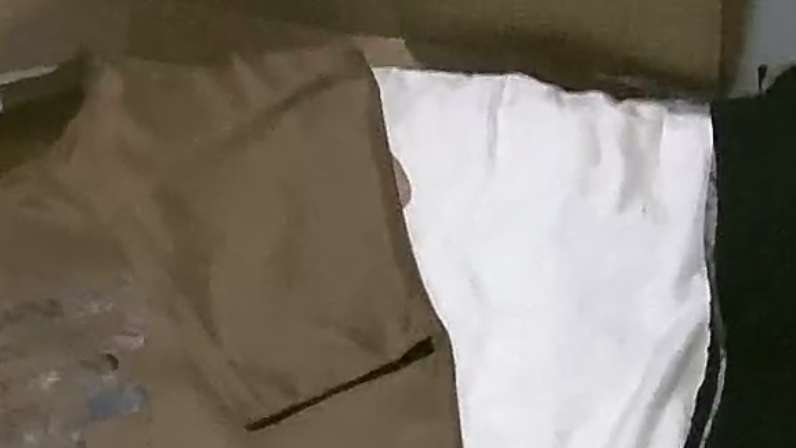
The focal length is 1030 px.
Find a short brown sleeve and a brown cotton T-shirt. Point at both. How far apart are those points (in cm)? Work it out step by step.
Short brown sleeve: at (250, 185), depth ≈ 66.5 cm
Brown cotton T-shirt: at (134, 322), depth ≈ 64.1 cm
Difference across the image ≈ 11.4 cm
Depth difference = 66.5 − 64.1 = 2.4 cm
Total distance = √(difference across the image² + depth difference²) = √(11.4² + 2.4²) = 11.6 cm
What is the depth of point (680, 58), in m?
0.591
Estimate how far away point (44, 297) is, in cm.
66.3
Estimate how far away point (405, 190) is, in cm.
64.0
